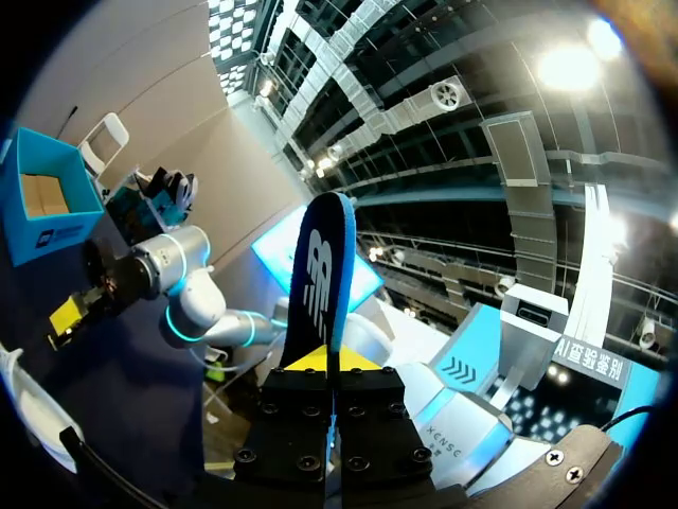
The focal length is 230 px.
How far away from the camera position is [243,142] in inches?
79.65

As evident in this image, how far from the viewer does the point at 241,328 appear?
46.1 cm

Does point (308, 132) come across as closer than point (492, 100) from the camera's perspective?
No

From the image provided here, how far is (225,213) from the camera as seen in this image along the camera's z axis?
1.993 meters

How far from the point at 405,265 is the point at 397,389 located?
7405 mm

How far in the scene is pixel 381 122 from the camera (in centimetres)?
384.8

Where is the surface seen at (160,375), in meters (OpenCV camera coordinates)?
(-0.509, 0.334, 0.430)

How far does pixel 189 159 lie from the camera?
180.6cm

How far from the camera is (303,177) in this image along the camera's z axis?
24.350 ft

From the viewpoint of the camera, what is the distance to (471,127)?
305.9cm

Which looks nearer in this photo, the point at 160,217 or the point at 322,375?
the point at 322,375

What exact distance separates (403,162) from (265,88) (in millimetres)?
4964

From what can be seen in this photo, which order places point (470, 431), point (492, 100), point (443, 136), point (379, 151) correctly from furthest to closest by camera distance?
point (379, 151) > point (443, 136) > point (492, 100) > point (470, 431)

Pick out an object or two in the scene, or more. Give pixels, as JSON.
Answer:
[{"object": "insole", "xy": [323, 276]}]

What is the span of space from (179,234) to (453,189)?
5.067 metres

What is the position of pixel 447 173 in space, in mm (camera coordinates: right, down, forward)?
(2500, -1960, 4374)

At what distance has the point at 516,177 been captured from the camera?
9.447ft

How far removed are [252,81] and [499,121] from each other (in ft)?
22.936
